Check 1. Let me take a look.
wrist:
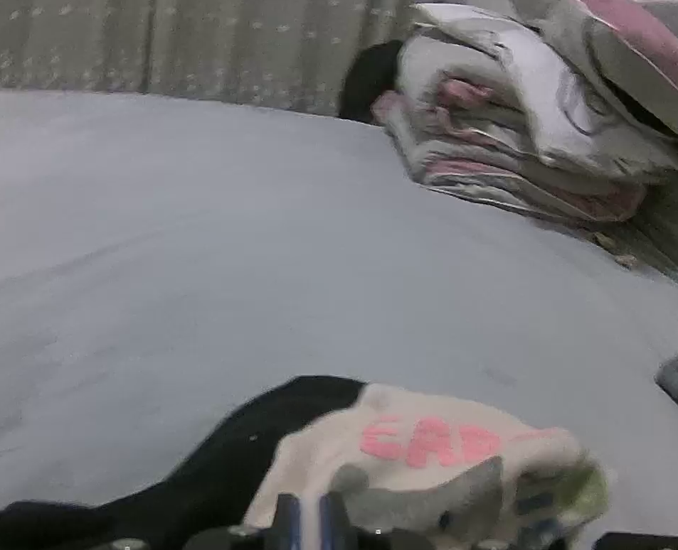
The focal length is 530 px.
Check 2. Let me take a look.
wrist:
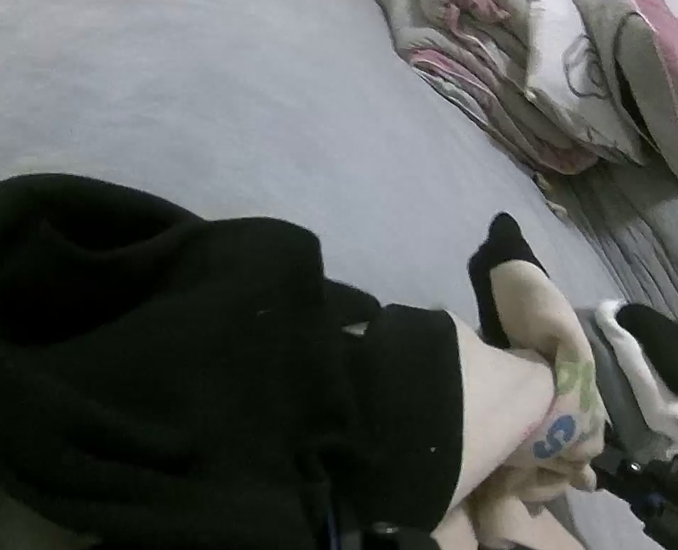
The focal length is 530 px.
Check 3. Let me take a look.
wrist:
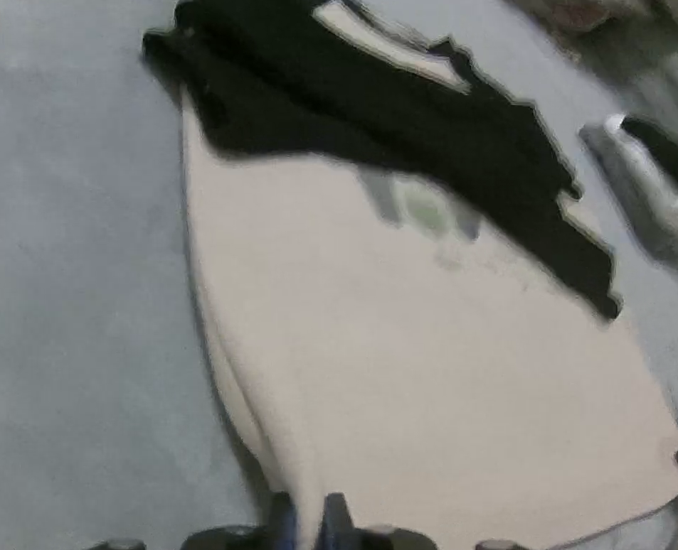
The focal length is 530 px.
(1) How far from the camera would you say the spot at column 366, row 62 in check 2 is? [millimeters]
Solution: approx. 711 mm
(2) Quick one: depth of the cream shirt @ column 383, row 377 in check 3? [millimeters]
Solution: approx. 217 mm
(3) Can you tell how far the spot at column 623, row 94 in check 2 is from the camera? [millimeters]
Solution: approx. 882 mm
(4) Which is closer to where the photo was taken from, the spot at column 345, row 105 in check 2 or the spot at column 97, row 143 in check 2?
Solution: the spot at column 97, row 143 in check 2
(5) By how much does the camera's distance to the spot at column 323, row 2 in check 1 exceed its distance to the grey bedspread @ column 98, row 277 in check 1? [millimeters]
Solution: approx. 1720 mm
